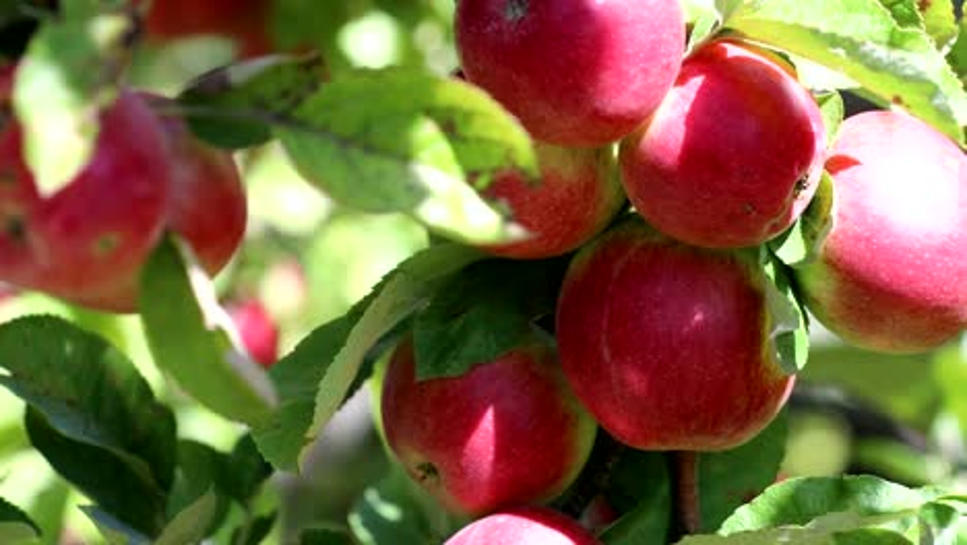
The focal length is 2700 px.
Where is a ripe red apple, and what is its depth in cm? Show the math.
Location: (670, 341)
Endpoints: (577, 254), (761, 428)
Size in pixels = sqrt((761 - 577)**2 + (428 - 254)**2) = 253 px
Actual size ~ 7.8 cm
Distance from the camera = focal length * actual size / size in pixels = 2700 * 7.8 / 253 = 83.2 cm
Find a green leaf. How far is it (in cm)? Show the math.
Location: (410, 149)
Endpoints: (277, 124), (536, 176)
Size in pixels = sqrt((536 - 277)**2 + (176 - 124)**2) = 264 px
Actual size ~ 6.7 cm
Distance from the camera = focal length * actual size / size in pixels = 2700 * 6.7 / 264 = 68.5 cm
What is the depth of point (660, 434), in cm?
83.2
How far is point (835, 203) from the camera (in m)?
0.839
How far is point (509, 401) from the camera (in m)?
0.864
